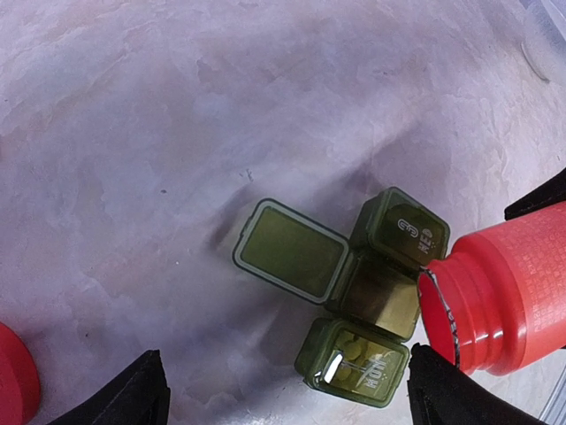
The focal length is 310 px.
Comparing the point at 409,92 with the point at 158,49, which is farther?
the point at 409,92

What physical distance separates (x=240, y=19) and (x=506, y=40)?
0.996 feet

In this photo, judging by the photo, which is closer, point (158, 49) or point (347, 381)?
point (347, 381)

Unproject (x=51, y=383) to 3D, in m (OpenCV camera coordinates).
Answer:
(-0.097, 0.071, 0.091)

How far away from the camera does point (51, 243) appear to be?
0.104 m

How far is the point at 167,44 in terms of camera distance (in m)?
0.134

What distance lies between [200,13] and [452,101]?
6.75 inches

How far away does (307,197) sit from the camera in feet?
0.458

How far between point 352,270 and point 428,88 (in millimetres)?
141

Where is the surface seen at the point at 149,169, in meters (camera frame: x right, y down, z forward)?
(-0.056, -0.018, 0.122)

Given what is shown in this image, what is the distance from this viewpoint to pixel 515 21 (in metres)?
0.280

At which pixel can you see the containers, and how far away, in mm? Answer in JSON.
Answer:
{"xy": [367, 296], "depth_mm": 117}

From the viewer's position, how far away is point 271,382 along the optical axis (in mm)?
119

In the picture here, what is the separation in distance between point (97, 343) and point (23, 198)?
7.0cm

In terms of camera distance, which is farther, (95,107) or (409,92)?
(409,92)

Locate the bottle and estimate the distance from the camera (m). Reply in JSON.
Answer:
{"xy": [494, 296], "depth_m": 0.072}

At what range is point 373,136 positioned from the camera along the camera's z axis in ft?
0.517

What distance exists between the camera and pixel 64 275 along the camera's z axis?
0.338 feet

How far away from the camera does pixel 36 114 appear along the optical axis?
0.358 feet
